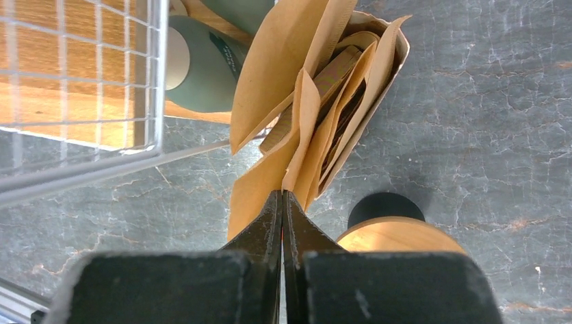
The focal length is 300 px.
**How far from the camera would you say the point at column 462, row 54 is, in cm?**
30.8

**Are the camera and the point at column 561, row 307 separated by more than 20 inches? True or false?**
false

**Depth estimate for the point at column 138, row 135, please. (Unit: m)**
0.128

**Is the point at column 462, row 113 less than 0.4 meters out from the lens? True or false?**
true

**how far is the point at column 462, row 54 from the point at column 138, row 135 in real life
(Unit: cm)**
32.4

